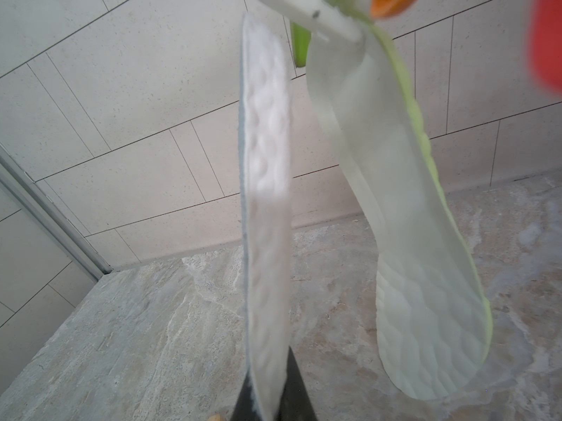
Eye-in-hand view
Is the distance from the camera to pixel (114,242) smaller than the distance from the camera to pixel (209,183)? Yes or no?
No
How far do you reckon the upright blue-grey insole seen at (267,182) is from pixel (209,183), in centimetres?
About 34 centimetres apart.
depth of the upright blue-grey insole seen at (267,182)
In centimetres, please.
Estimated at 6 centimetres.
